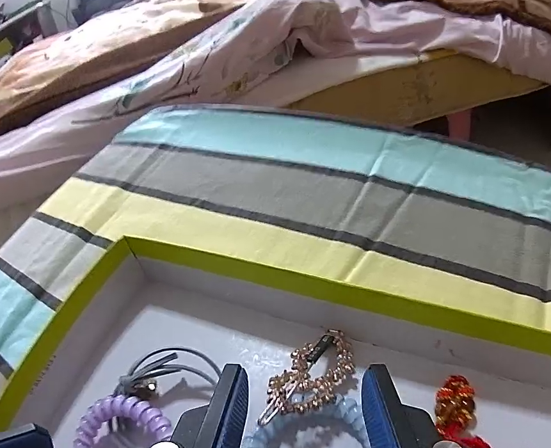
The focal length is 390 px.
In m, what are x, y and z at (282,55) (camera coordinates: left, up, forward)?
(-0.009, 0.305, 0.665)

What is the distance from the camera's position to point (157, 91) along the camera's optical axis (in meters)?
0.553

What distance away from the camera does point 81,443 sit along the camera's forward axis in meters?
0.131

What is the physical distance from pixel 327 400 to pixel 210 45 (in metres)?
0.576

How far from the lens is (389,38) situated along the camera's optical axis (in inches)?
28.25

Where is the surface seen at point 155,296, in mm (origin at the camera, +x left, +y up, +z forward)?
(63, -36, 196)

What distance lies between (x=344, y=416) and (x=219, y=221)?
0.140m

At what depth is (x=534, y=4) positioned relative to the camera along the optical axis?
0.768 metres

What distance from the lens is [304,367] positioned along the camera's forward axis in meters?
0.149

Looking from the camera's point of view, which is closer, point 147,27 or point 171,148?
point 171,148

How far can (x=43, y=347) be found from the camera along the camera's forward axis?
0.153m

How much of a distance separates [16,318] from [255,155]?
195mm

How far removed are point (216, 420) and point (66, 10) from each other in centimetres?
284.1

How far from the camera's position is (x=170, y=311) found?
7.45 inches

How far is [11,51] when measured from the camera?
1935 millimetres

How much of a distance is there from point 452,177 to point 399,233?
0.196 ft

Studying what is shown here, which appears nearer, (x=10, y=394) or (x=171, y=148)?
(x=10, y=394)

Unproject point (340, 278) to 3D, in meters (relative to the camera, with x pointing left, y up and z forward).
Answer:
(-0.031, -0.026, 0.187)

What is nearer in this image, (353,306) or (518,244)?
(353,306)

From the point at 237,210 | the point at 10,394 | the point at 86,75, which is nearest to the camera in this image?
the point at 10,394

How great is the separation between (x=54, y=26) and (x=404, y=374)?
273.1cm

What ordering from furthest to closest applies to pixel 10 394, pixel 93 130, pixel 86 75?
pixel 86 75, pixel 93 130, pixel 10 394

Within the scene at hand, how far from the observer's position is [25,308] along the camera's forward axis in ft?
0.687
